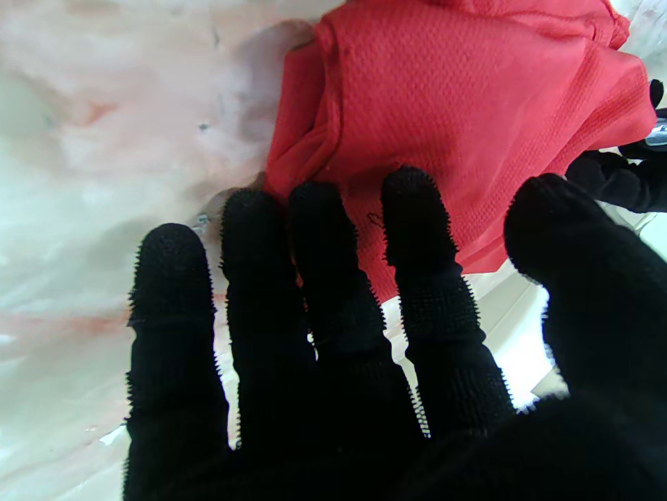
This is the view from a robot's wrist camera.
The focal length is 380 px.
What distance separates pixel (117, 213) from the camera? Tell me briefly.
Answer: Maybe 11.3 centimetres.
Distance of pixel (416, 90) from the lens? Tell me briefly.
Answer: 11.0 centimetres or so.
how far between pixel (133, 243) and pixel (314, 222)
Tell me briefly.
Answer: I'd say 5.9 centimetres.
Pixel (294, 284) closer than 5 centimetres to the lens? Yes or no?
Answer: no
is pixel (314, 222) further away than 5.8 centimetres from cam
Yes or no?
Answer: yes
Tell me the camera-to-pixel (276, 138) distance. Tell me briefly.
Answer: Its depth is about 11.8 centimetres.
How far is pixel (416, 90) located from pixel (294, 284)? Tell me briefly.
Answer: Straight line: 6.7 centimetres.
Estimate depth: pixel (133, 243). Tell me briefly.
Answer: 12.3 centimetres from the camera.
